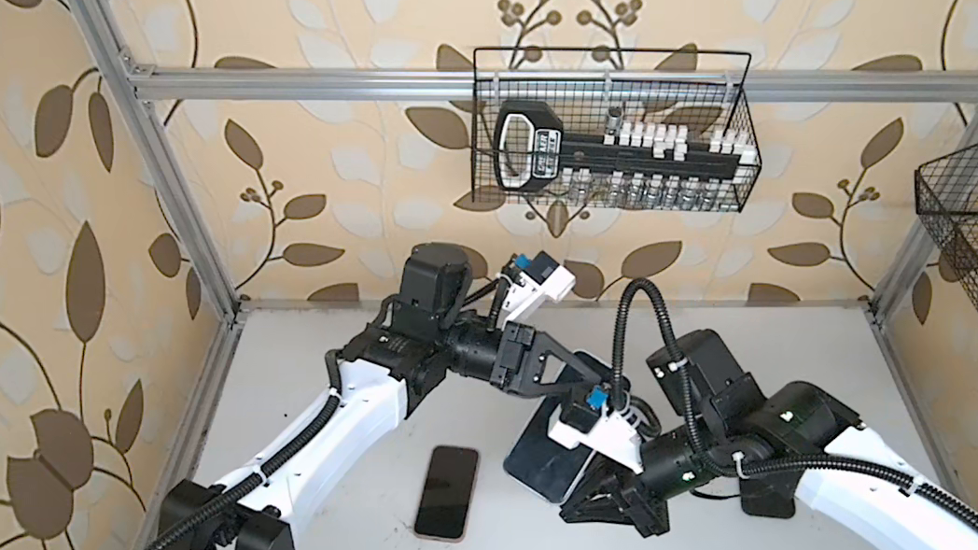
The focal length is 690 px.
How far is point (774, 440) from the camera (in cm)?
51.6
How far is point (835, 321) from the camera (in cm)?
119.9
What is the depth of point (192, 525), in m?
0.470
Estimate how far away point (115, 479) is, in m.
0.948
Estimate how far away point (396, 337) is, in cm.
65.4
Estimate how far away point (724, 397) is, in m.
0.576
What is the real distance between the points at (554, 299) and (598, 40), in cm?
41.7
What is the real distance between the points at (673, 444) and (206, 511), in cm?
38.5
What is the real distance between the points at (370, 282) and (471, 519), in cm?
49.3
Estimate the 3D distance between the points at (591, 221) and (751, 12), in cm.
37.2
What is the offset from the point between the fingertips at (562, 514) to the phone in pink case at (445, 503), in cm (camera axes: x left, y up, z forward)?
14.5, -4.0, 27.5
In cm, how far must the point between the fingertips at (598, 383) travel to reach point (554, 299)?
9.7
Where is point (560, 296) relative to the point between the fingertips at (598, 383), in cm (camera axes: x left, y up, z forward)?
3.7, 8.9, 1.7
